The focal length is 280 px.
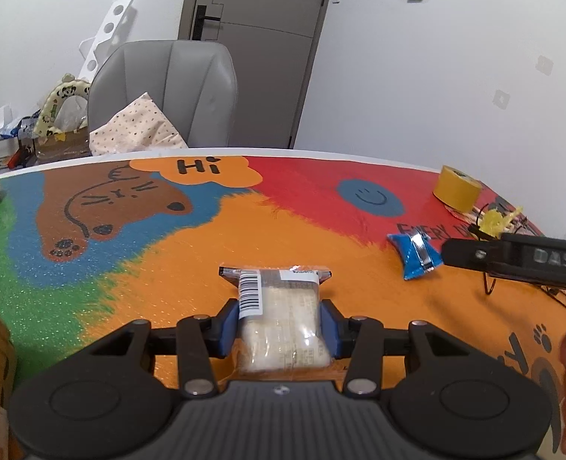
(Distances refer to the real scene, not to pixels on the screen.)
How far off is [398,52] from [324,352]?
1.25 m

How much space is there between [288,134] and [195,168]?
1717 mm

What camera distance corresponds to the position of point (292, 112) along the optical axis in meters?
1.82

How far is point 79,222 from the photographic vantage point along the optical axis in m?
0.20

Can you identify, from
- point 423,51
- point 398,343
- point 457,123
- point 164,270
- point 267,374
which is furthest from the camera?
point 423,51

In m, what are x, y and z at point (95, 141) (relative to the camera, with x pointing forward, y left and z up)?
(0.636, 0.535, 0.259)

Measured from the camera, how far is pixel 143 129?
70.2 centimetres

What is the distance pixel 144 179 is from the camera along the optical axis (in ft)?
0.91

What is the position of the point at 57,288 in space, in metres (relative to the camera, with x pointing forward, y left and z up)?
(0.147, 0.161, -0.040)

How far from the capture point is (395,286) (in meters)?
0.22

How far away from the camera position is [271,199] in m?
0.29

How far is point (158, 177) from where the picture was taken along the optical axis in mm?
287

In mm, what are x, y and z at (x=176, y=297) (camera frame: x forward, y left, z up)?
(172, 70, -44)

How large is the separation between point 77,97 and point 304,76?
1401 millimetres

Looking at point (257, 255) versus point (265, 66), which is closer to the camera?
point (257, 255)

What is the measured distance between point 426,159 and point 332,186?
749 mm

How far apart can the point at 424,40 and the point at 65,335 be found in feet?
4.08

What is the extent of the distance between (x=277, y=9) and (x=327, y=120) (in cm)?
80.4

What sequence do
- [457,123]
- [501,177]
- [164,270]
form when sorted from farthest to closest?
[457,123] > [501,177] > [164,270]

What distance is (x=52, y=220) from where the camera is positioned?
0.20 metres

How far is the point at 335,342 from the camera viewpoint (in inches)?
4.01

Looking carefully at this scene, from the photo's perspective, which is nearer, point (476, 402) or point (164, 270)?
point (476, 402)

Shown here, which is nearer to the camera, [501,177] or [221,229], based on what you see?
[221,229]
